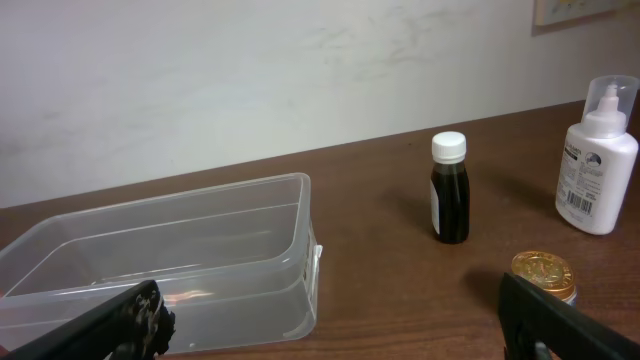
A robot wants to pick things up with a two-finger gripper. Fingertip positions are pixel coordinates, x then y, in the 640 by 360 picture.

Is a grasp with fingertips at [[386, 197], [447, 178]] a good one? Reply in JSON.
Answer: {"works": false, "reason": "finger_hits_object"}

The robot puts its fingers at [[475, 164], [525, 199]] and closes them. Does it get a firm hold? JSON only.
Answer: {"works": false, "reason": "finger_hits_object"}

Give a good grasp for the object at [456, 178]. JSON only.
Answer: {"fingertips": [[421, 169], [478, 167]]}

